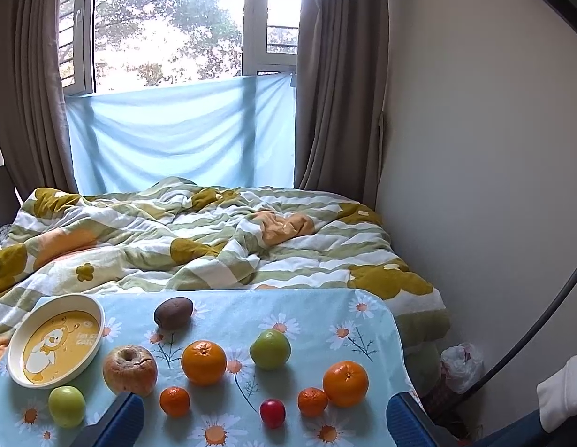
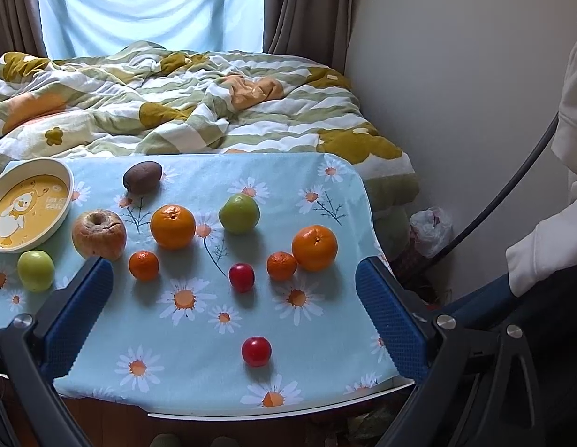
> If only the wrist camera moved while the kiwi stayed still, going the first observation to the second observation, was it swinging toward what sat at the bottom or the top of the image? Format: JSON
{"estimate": "the bottom"}
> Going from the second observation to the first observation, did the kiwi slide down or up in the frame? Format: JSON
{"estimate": "down"}
